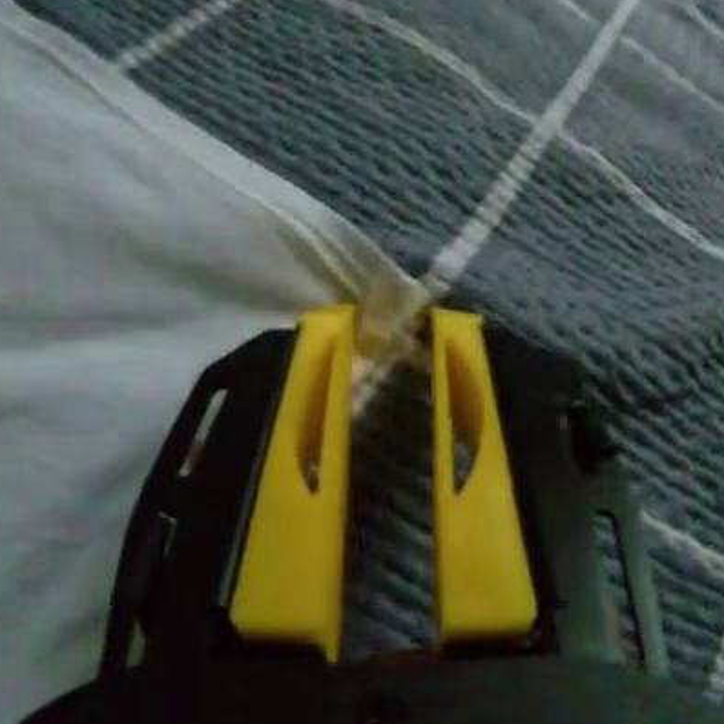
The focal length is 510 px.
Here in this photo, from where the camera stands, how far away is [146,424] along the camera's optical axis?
16.1cm

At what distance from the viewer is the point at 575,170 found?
243 mm

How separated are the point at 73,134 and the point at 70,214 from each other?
46 mm

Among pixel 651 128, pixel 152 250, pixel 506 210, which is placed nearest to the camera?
pixel 152 250

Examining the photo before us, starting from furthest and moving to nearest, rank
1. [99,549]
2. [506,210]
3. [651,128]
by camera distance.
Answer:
1. [651,128]
2. [506,210]
3. [99,549]

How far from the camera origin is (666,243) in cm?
23.7

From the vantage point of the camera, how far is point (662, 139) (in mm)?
273

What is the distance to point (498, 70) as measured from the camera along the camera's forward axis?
0.26 metres

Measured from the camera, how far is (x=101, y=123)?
0.20m

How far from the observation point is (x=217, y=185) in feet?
0.63

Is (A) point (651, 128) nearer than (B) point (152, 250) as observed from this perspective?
No

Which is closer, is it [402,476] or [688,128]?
[402,476]

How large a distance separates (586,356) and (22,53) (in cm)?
31.1

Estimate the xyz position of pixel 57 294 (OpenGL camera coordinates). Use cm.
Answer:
(-11.1, 2.2, -16.9)

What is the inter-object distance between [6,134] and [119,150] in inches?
2.34

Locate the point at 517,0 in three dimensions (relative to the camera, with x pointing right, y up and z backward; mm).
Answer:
(106, 256, -299)

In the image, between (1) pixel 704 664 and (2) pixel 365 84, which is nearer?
(1) pixel 704 664

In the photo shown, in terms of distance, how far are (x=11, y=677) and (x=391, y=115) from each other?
27.1cm

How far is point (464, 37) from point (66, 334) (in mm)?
268

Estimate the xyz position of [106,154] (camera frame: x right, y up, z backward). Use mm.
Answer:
(-108, 84, -191)

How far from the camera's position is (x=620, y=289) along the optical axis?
0.717 ft

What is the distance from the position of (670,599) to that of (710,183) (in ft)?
0.82

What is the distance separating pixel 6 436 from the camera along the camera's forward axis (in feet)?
0.49
